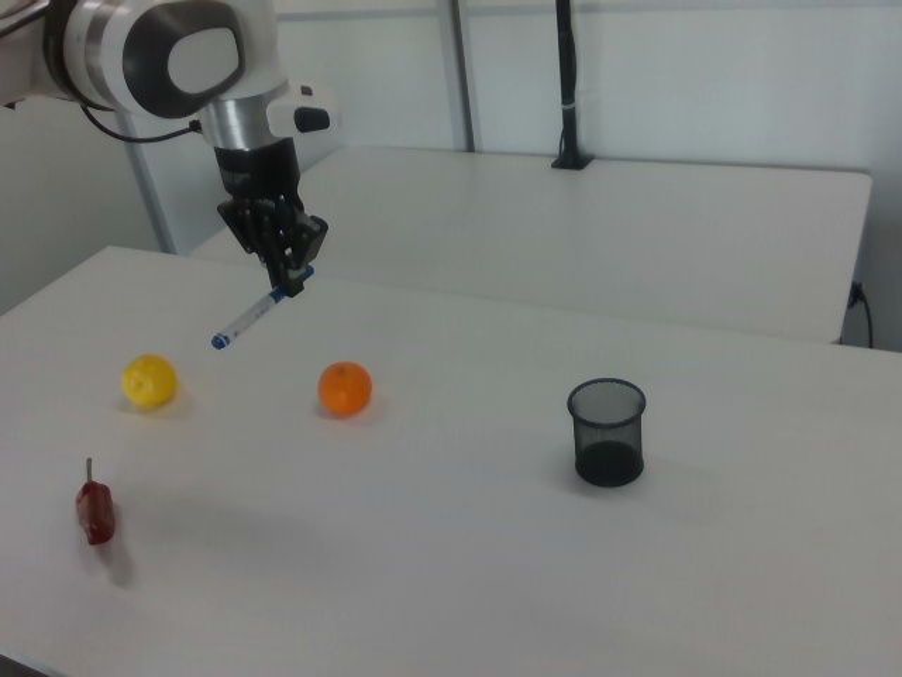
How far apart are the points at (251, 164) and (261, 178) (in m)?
0.02
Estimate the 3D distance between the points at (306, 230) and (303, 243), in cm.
1.7
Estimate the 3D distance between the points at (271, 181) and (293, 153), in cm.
3.9
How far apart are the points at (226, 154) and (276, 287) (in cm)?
16.6
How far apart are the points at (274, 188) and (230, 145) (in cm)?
5.8
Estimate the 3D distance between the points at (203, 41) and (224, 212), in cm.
24.3
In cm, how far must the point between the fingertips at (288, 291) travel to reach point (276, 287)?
1.3
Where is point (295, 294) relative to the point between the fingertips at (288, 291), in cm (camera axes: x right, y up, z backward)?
1.1, -0.4, 1.6
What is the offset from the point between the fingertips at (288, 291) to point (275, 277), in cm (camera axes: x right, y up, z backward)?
-1.1, 1.4, 1.2
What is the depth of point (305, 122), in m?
0.79
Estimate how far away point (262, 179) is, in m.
0.81
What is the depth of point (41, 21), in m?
0.69
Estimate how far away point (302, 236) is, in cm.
84.0
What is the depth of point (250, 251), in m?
0.90
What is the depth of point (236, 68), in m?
0.71
